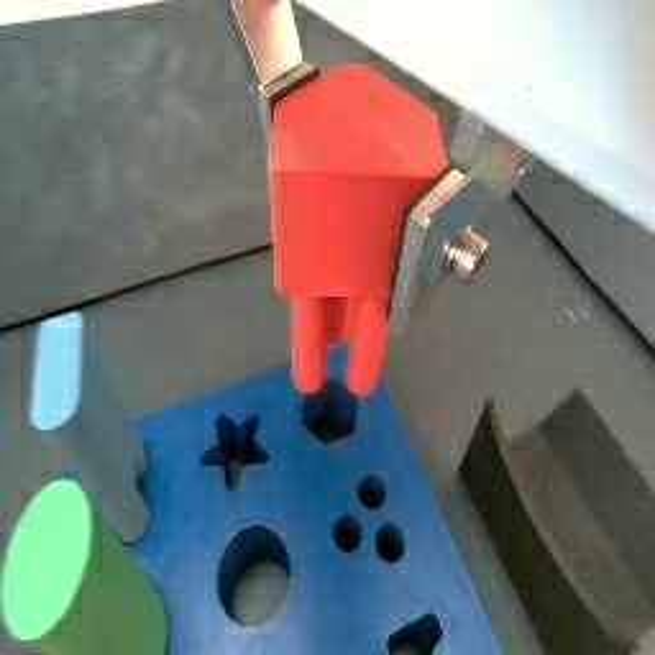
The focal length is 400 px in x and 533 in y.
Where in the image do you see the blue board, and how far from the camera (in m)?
(308, 525), 0.251 m

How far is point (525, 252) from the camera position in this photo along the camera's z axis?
18.18 inches

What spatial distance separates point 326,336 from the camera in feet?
0.568

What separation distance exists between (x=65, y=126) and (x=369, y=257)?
0.396m

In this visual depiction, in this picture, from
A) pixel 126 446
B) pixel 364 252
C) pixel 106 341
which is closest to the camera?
pixel 364 252

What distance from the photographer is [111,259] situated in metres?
0.414

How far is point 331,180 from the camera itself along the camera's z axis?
4.49 inches

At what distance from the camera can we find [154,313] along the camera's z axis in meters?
0.410

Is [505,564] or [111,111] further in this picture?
[111,111]

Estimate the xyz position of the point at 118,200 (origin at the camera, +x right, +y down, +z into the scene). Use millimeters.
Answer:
(-207, -100, 411)

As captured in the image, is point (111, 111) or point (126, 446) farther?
point (111, 111)

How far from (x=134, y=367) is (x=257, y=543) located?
19.0cm

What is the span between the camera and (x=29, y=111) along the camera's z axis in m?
0.385

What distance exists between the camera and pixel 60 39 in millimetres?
387

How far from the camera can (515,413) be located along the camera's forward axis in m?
0.352

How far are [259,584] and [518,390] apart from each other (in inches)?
10.09

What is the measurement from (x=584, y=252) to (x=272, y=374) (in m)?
0.362

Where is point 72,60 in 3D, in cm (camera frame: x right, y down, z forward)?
(-24.3, -20.0, 39.1)
